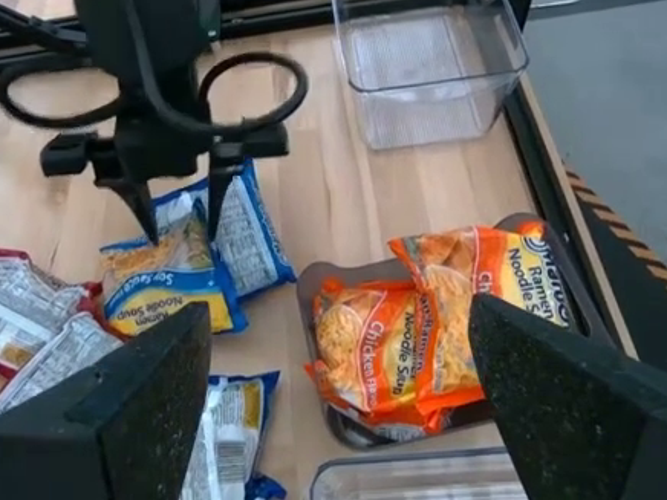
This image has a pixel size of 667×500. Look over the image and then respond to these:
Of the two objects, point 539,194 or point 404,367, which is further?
point 539,194

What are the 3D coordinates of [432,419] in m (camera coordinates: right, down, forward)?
(0.063, 0.110, 0.330)

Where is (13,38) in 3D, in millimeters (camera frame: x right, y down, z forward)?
(-431, -284, 621)

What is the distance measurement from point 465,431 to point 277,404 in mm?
150

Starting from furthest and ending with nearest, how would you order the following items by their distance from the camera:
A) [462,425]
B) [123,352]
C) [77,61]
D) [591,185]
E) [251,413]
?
[591,185]
[77,61]
[251,413]
[462,425]
[123,352]

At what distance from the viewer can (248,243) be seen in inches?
17.51

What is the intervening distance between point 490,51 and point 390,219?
0.753 feet

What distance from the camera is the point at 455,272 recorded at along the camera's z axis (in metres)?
0.37

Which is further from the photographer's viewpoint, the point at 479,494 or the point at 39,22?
the point at 39,22

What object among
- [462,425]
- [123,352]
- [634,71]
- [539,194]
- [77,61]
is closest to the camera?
[123,352]

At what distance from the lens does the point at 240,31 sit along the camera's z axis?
2.025ft

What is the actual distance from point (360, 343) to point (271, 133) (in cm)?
16.8

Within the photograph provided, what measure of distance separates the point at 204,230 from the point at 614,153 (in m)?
1.42

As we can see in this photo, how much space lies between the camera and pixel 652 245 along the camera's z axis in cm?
133.8

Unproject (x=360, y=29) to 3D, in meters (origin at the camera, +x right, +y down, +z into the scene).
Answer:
(0.032, -0.274, 0.614)

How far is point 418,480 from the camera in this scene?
38.4cm

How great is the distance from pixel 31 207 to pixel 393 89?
0.41 metres

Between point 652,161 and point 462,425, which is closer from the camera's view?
point 462,425

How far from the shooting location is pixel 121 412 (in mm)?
62

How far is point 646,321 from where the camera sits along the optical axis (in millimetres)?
1247

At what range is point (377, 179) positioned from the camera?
0.51 metres

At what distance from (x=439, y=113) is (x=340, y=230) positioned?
145mm

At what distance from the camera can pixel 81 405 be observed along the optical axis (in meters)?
0.06
